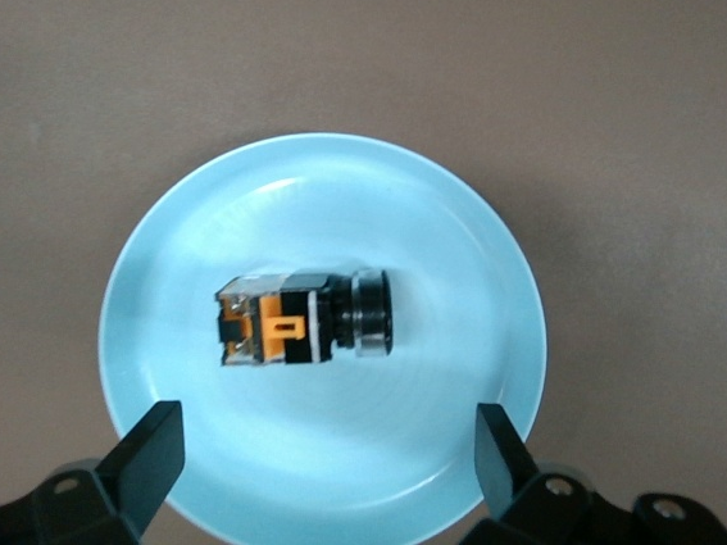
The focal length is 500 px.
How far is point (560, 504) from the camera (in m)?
0.099
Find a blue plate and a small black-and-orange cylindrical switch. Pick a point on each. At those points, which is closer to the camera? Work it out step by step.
Blue plate: at (177, 262), depth: about 21.2 cm
Small black-and-orange cylindrical switch: at (305, 321), depth: about 18.7 cm
Depths: 18.7 < 21.2
Answer: small black-and-orange cylindrical switch
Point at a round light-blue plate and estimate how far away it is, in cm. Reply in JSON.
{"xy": [460, 239], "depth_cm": 20.9}
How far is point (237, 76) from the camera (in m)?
0.210
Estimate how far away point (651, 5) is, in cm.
20.7
